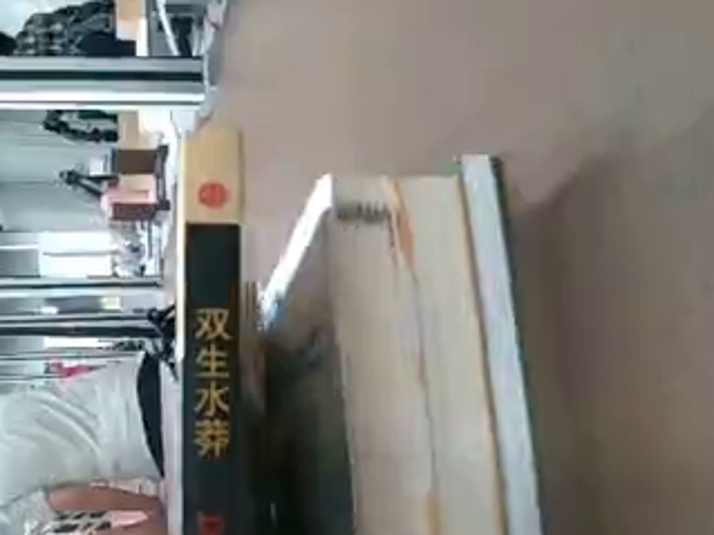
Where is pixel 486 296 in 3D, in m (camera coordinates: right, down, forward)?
(0.031, 0.008, 0.216)

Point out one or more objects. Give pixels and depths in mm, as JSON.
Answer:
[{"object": "table", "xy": [623, 332], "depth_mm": 174}]

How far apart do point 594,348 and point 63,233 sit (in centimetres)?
585.6

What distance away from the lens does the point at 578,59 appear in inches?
7.61

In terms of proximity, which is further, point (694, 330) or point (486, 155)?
point (486, 155)

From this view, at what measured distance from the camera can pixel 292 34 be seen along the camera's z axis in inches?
19.06

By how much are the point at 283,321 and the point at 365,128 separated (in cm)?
11.7

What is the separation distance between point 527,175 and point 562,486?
0.242 ft

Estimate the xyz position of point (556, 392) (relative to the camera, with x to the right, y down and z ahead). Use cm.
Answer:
(4.5, 2.9, 19.9)

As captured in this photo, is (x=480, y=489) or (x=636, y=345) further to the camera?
(x=480, y=489)

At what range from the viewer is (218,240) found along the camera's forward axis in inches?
5.56

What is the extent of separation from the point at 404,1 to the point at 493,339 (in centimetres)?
14.0

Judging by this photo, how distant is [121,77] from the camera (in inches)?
33.93

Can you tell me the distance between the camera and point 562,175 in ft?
0.650

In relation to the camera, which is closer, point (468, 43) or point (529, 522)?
point (529, 522)

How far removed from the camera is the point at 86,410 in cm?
211.9

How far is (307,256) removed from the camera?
8.97 inches

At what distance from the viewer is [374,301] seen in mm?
207
